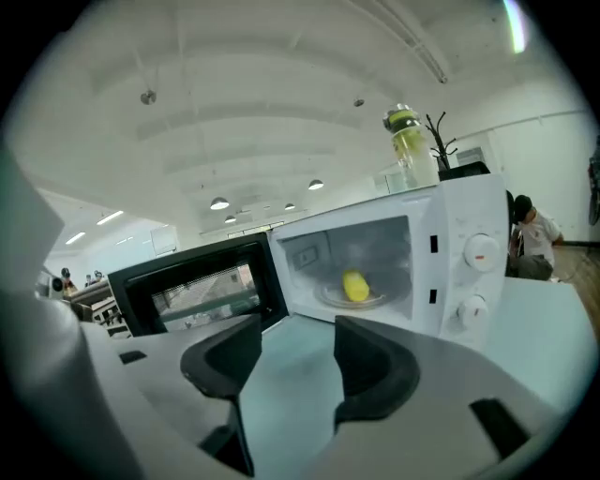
From the camera's point of view, is the point at (428, 284) or the point at (359, 281) farther away? Format: JSON -> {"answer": "point at (359, 281)"}
How far is it from the point at (191, 282) over to the spot at (355, 286)? [feet] No need to be exact. Format: JSON -> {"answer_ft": 1}
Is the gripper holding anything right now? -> No, its dark jaws are open with nothing between them.
Depth check: which is nearer the camera, the point at (308, 167) or the spot at (355, 286)? Format: JSON -> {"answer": "spot at (355, 286)"}
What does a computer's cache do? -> It keeps copies of often-used data close at hand so that the data can be reached faster.
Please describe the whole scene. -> A gripper with open black jaws faces a white microwave whose door is open, with a yellow object on the glass plate inside. A clear bottle and a dark branching object are on top of the microwave. Behind it is a large, pale room with hanging lamps, and a person in a white top is on the right.
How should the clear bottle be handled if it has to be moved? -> Grip it gently around the body and keep it upright so that it doesn't tip or spill.
Is it the point at (202, 131) or the point at (188, 171) that's farther from the camera? Format: JSON -> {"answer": "point at (188, 171)"}
